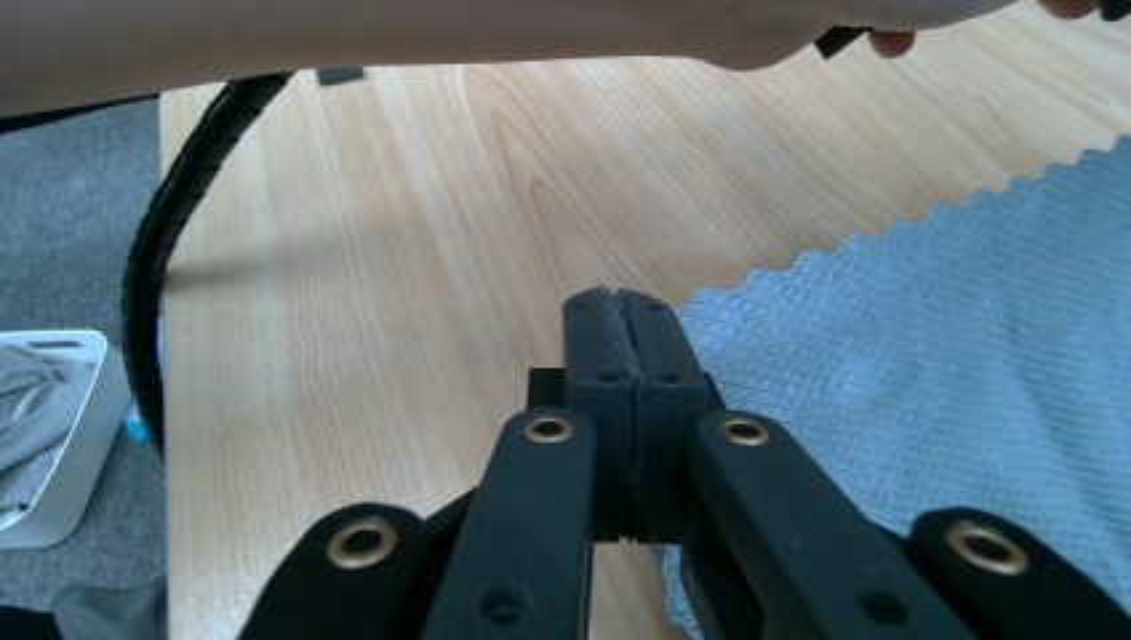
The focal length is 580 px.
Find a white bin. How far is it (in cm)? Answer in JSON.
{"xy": [52, 441], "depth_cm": 79.9}
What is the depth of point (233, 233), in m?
0.213
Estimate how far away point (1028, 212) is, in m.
0.200
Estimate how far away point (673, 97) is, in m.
0.273
